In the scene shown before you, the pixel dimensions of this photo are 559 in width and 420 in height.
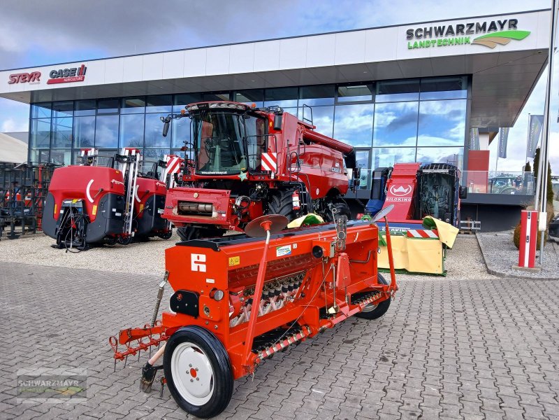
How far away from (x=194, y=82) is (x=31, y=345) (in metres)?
17.4

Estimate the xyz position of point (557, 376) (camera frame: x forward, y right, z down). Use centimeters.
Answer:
(377, 245, 147)

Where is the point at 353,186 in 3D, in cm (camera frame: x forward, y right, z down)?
(1466, 252, -80)

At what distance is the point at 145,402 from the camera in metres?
3.21

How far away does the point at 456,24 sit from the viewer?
15281mm

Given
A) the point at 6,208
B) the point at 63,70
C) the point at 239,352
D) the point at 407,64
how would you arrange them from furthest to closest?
the point at 63,70, the point at 407,64, the point at 6,208, the point at 239,352

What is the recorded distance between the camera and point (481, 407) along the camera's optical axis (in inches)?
126

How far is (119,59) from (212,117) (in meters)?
14.2

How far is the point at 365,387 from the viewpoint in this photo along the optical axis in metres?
3.49

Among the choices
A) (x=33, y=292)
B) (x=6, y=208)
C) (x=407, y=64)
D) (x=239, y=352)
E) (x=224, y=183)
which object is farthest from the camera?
(x=407, y=64)

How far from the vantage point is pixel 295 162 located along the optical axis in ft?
31.2

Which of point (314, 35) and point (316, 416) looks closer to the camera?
point (316, 416)

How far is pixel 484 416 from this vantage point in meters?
3.06

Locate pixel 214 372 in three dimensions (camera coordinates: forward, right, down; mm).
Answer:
(2859, -432, 1085)

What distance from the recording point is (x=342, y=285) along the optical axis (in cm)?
393

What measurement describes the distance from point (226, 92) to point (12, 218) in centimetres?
1182

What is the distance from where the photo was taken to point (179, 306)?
3.19 m

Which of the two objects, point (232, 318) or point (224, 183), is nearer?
point (232, 318)

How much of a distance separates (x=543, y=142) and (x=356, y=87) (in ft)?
35.2

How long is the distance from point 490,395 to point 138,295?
490cm

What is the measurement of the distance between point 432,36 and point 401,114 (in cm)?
336

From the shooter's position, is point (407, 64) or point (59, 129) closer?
point (407, 64)

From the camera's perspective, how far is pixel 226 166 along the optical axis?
929cm
